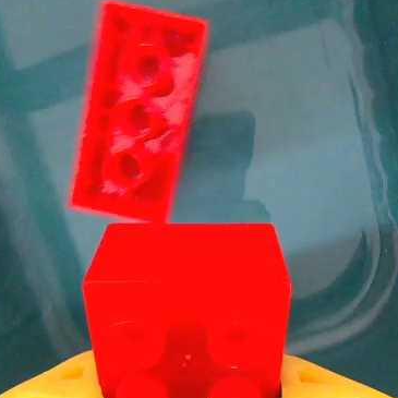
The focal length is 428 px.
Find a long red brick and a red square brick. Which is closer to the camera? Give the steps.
Long red brick: at (138, 110), depth ~ 13.3 cm
Red square brick: at (188, 310), depth ~ 6.5 cm
Comparison: 6.5 < 13.3
Closer to the camera: red square brick
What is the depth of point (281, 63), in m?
0.15
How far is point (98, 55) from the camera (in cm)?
12.9
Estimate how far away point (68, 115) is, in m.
0.15
